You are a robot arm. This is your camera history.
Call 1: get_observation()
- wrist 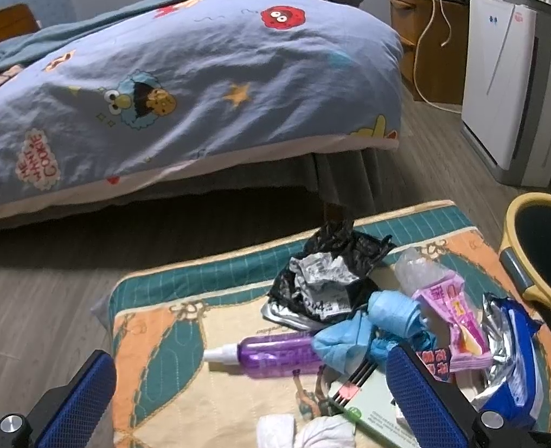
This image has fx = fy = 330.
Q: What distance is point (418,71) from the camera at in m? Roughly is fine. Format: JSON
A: {"result_m": 1.28}
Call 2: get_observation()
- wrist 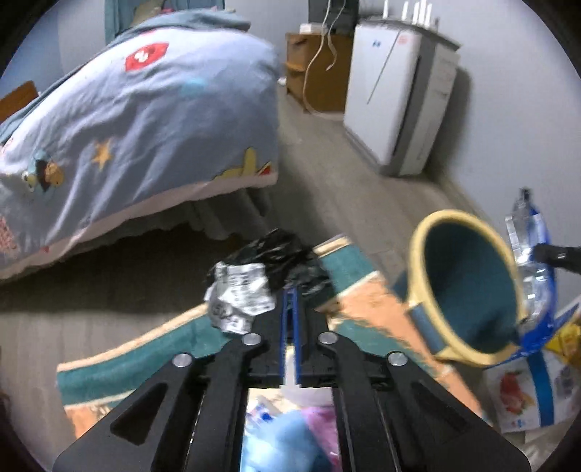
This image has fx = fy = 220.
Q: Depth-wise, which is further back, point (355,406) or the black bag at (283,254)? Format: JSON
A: {"result": "black bag at (283,254)"}
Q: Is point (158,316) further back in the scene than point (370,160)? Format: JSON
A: {"result": false}
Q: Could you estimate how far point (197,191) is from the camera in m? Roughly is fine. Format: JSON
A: {"result_m": 0.28}
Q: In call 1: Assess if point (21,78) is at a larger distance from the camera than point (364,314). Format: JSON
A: {"result": true}
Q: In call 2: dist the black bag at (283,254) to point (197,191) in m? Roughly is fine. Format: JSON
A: {"result_m": 0.15}
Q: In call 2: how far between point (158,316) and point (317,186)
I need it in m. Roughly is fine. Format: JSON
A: {"result_m": 0.62}
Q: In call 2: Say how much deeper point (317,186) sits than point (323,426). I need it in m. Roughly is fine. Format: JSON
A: {"result_m": 0.60}
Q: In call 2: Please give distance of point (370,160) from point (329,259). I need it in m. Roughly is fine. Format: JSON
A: {"result_m": 0.69}
